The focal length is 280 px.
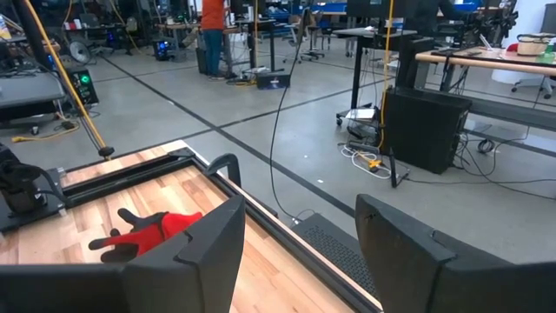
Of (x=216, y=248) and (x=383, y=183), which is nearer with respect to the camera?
(x=216, y=248)

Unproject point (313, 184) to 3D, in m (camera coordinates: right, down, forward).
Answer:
(0.296, 0.205, 2.237)

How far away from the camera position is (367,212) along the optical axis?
0.093 metres

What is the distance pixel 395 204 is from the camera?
6.502 ft

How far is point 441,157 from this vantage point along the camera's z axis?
7.324 ft

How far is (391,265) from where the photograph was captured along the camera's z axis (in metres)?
0.079

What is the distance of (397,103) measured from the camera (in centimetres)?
227.9

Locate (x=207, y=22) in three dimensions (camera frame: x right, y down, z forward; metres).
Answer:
(-1.156, -2.299, 4.692)

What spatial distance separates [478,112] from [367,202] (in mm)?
2644

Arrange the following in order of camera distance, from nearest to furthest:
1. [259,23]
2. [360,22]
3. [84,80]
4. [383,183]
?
[383,183], [360,22], [84,80], [259,23]

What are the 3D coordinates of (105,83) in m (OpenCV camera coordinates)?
(-3.221, -1.435, 5.260)

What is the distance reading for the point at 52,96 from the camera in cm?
95.0

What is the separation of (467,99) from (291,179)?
4.946 feet

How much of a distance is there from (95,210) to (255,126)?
2.751 meters

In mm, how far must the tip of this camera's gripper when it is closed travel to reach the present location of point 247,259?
423

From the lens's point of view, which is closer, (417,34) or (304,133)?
(417,34)

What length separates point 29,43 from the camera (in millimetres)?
1191

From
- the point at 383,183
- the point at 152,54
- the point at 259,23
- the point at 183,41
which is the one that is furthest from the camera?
the point at 152,54

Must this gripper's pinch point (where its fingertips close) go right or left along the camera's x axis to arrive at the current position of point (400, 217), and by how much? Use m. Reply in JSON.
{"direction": "right", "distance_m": 0.026}

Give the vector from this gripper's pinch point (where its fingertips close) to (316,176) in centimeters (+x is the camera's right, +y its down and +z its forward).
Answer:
(32.8, 12.4, 222.9)

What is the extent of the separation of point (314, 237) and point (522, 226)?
1760 mm

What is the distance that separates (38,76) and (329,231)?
1359 millimetres

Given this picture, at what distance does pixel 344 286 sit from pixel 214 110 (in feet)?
11.959

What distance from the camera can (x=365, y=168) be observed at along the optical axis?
242.0 centimetres

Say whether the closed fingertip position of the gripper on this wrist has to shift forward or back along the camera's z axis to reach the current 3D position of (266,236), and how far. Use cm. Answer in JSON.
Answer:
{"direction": "forward", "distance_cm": 43.5}

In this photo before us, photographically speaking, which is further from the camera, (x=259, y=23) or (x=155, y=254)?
(x=259, y=23)

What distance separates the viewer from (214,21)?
15.406ft
